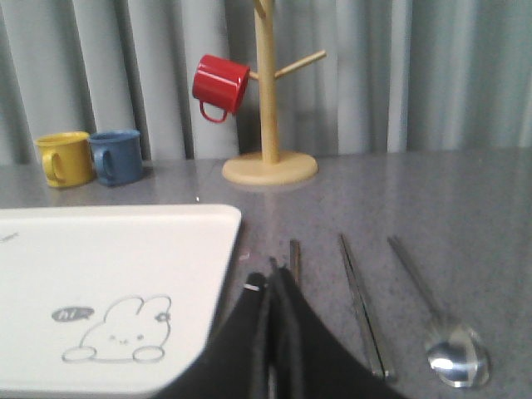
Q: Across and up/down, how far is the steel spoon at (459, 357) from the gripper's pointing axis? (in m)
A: You'd move 0.114 meters right and 0.111 meters down.
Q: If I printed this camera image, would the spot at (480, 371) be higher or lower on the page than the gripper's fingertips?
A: The spot at (480, 371) is lower in the camera image.
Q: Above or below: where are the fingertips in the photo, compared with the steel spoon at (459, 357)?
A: The fingertips appear above the steel spoon at (459, 357) in the photo.
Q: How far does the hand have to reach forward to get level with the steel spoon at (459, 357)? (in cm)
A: 10.0 centimeters or so.
